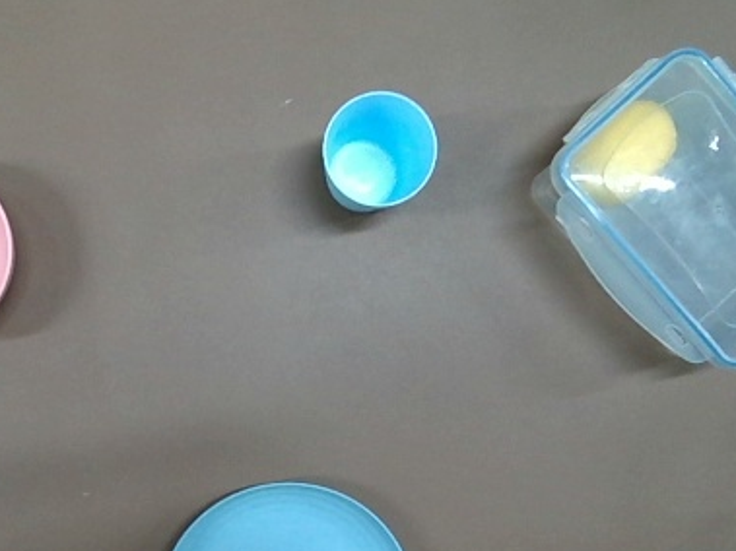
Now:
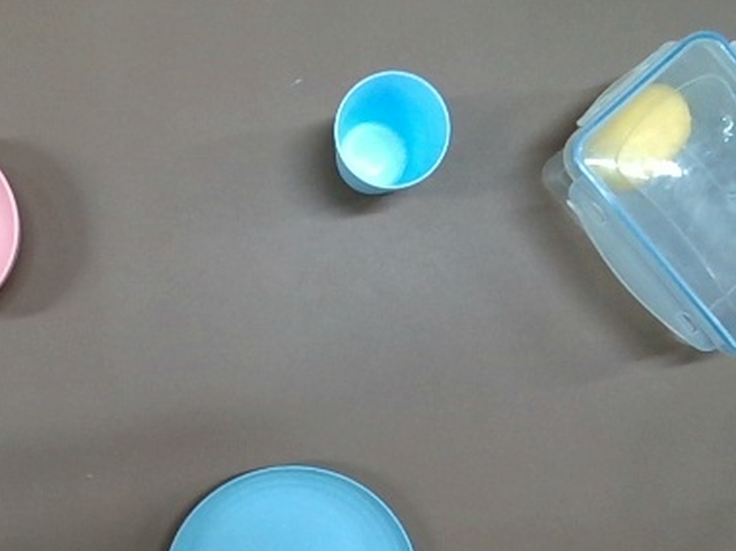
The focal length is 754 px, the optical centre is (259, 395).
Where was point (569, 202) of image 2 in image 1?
[558, 218]
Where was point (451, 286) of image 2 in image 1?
[442, 301]
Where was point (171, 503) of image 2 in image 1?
[167, 521]
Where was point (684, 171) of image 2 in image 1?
[670, 185]
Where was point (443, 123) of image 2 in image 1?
[431, 141]
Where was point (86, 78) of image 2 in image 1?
[78, 102]
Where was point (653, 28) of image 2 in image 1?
[637, 44]
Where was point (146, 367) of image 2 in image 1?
[141, 386]
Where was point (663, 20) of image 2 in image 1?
[647, 37]
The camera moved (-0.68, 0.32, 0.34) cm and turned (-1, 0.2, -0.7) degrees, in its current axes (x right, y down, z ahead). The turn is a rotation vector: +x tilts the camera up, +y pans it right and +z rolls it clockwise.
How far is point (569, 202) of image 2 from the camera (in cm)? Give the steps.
In image 1: (558, 218)
Lens distortion: small
With the camera's turn undone = (558, 218) rotated by (1, -0.2, 0.7) degrees = (558, 208)
Parallax in x = 558 - 569 = -11 px
Pixels from centre = 558 - 259 = 299 px
Depth = (focal length * move right - pixels from centre * move ahead) / parallax = (754 * (-0.68) - 299 * 0.34) / (-11) = (-512.72 - 101.66) / (-11) = -614.38 / (-11) = 55.9 cm
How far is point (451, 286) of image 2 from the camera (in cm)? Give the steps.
In image 1: (442, 301)
Lens distortion: small
With the camera's turn undone = (442, 301) rotated by (1, -0.2, 0.7) degrees = (441, 290)
Parallax in x = 441 - 451 = -10 px
Pixels from centre = 441 - 259 = 182 px
Depth = (focal length * move right - pixels from centre * move ahead) / parallax = (754 * (-0.68) - 182 * 0.34) / (-10) = (-512.72 - 61.88) / (-10) = -574.6 / (-10) = 57.5 cm
